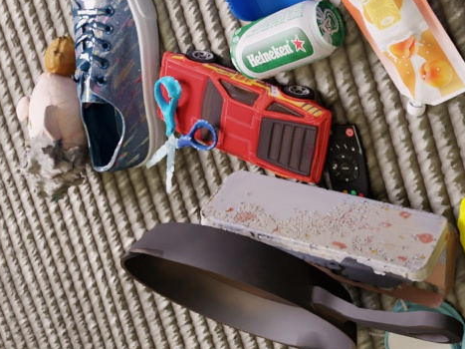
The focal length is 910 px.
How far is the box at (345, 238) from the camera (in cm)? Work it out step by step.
Edge pixels: (204, 204), (454, 268)
Actual span ~ 23.2 cm
Span in the image = sqrt((454 - 204)**2 + (268 - 204)**2) = 258 px
Distance from the camera = focal length * actual span / span in the image = 910 * 23.2 / 258 = 81.8 cm
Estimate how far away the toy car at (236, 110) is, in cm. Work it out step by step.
Edge pixels: (160, 75), (329, 140)
Actual span ~ 17.1 cm
Span in the image = sqrt((329 - 160)**2 + (140 - 75)**2) = 181 px
Distance from the camera = focal length * actual span / span in the image = 910 * 17.1 / 181 = 86.0 cm
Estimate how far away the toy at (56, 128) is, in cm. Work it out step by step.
Edge pixels: (47, 47), (60, 197)
Actual span ~ 15.7 cm
Span in the image = sqrt((60 - 47)**2 + (197 - 47)**2) = 151 px
Distance from the camera = focal length * actual span / span in the image = 910 * 15.7 / 151 = 94.6 cm
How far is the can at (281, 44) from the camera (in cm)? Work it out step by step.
Edge pixels: (231, 59), (343, 19)
Actual span ~ 10.7 cm
Span in the image = sqrt((343 - 231)**2 + (59 - 19)**2) = 119 px
Distance from the camera = focal length * actual span / span in the image = 910 * 10.7 / 119 = 81.8 cm
